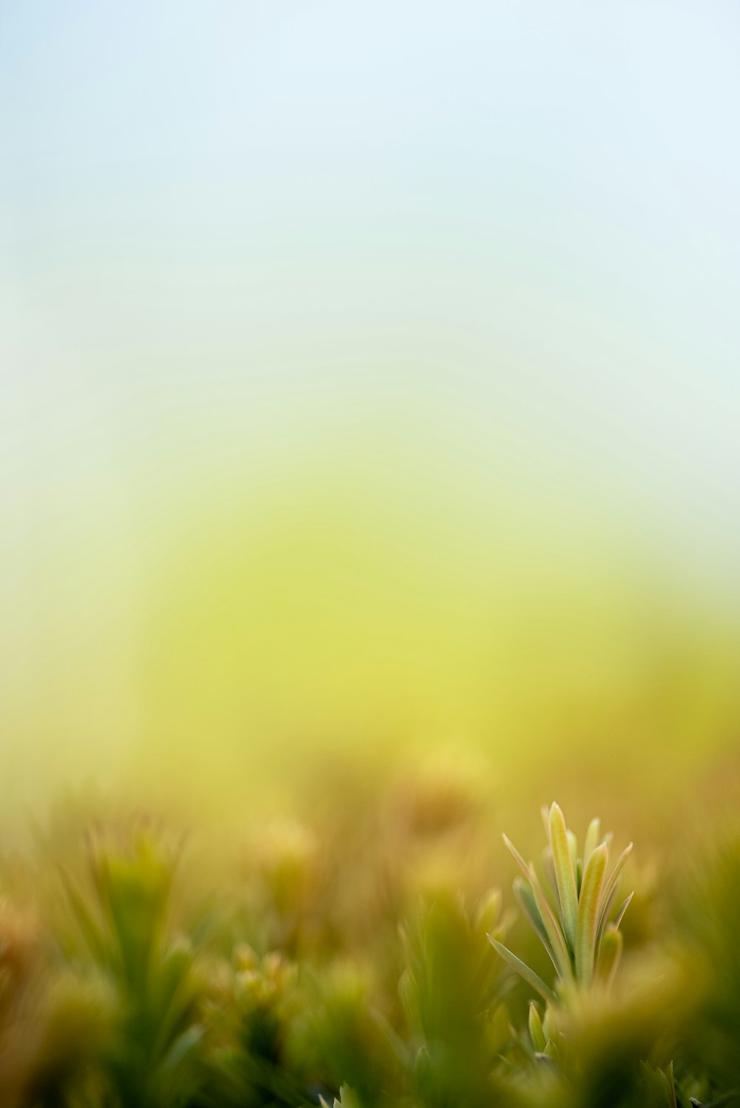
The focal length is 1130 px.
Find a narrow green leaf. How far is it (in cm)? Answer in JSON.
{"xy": [564, 873], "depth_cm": 14.1}
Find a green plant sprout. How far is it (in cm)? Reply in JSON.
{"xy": [570, 907], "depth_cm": 14.1}
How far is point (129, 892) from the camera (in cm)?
16.0
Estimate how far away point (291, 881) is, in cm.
19.0
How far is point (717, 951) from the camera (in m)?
0.134
